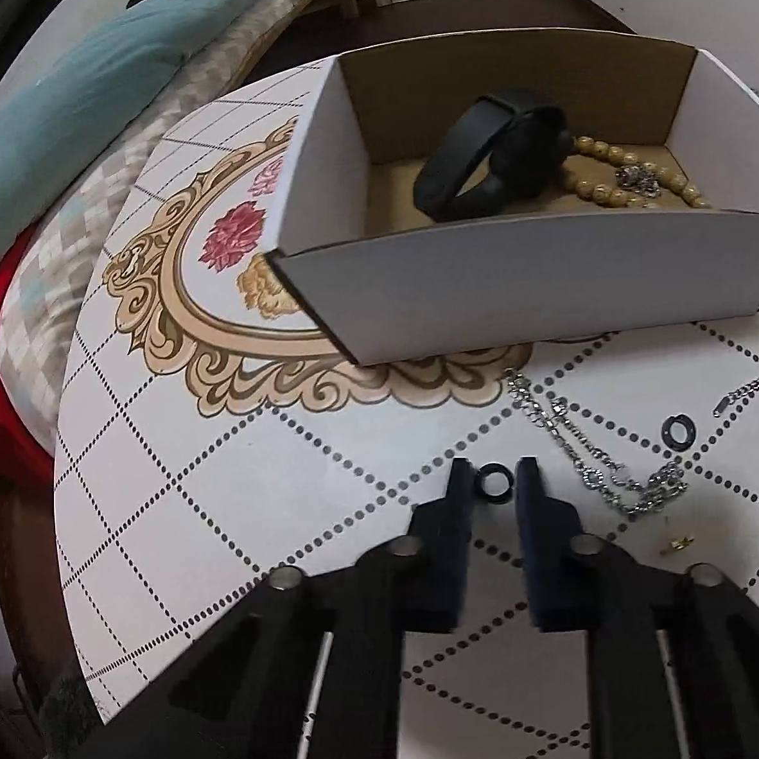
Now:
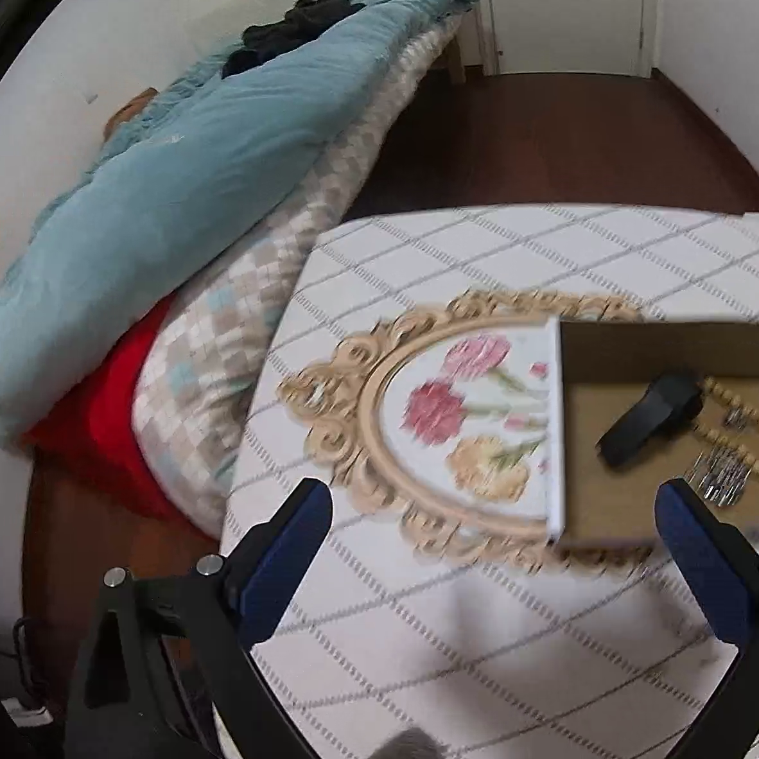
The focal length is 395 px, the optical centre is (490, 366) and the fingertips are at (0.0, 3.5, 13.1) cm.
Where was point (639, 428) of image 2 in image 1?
[462, 148]
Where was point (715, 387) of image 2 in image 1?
[595, 145]
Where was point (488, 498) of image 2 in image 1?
[279, 312]
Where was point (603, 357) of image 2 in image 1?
[418, 103]
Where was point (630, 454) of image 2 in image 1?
[455, 187]
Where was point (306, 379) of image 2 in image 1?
[126, 252]
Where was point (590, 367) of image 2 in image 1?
[405, 127]
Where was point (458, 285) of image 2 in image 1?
[282, 119]
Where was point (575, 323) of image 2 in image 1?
[361, 56]
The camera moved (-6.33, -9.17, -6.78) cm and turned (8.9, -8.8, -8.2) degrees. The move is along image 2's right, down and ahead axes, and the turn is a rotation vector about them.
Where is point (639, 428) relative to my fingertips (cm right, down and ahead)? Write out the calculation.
Same point in image 1: (462, 148)
Lens distortion: too large to triangulate
Estimated depth: about 20.7 cm
Right of the camera: about 8.3 cm
Down from the camera: about 3.5 cm
From the fingertips = (right, down, depth) - fingertips = (8.3, 3.5, 20.7) - (0.0, 3.5, 13.1) = (8.3, 0.0, 7.6) cm
Between the fingers? no
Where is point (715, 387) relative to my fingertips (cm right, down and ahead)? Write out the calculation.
Same point in image 1: (595, 145)
Lens distortion: too large to triangulate
Estimated depth: about 24.8 cm
Right of the camera: about 16.0 cm
Down from the camera: about 1.5 cm
From the fingertips = (right, down, depth) - fingertips = (16.0, 1.5, 24.8) - (0.0, 3.5, 13.1) = (16.0, -2.0, 11.7) cm
Between the fingers? no
